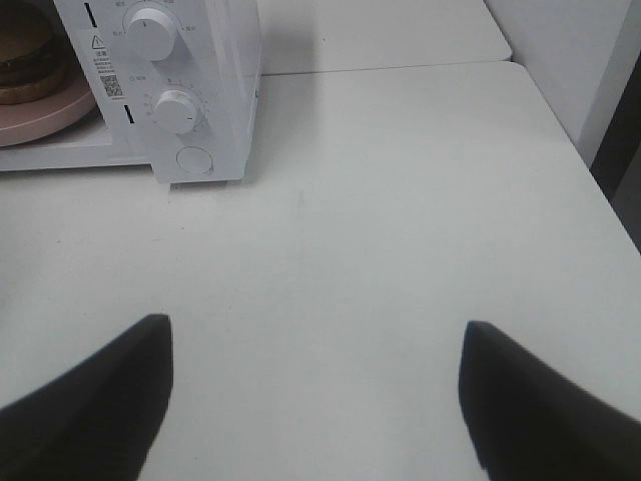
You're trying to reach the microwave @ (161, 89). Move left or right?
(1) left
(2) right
1
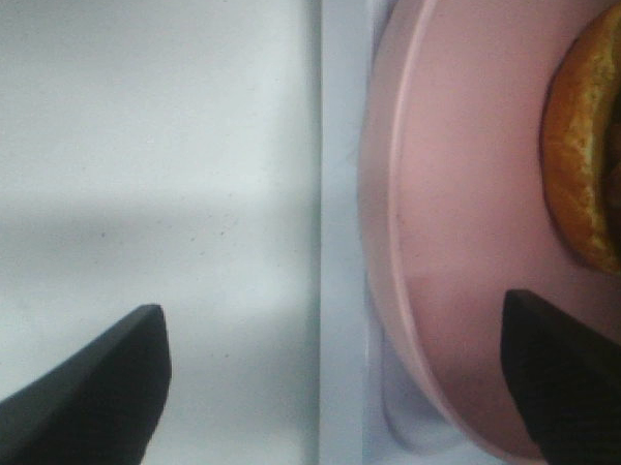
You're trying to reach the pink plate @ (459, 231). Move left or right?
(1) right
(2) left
1
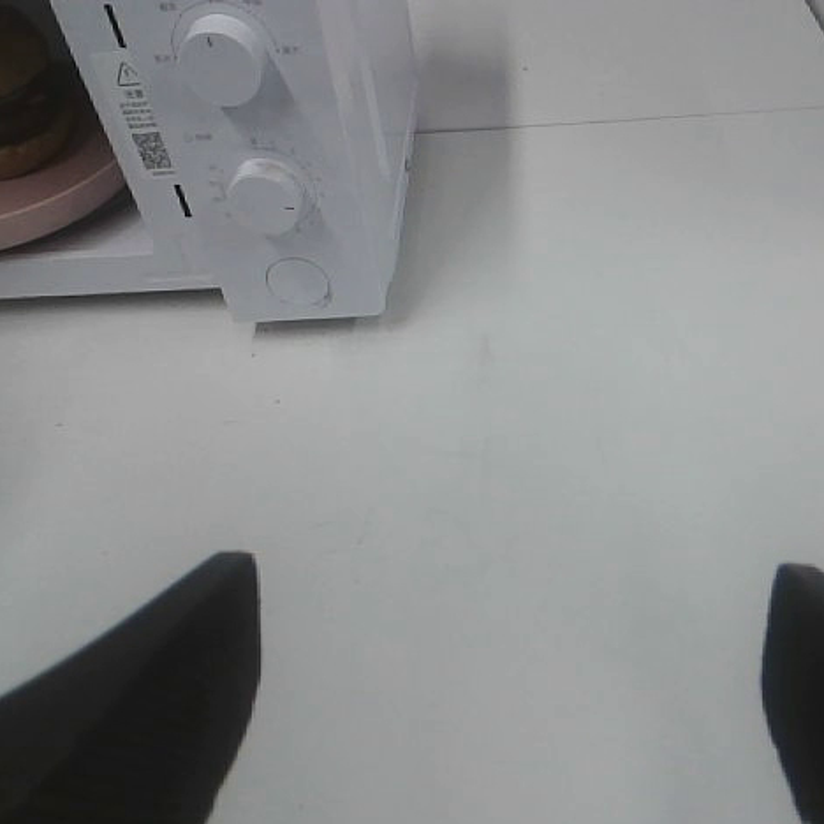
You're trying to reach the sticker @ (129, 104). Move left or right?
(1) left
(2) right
1
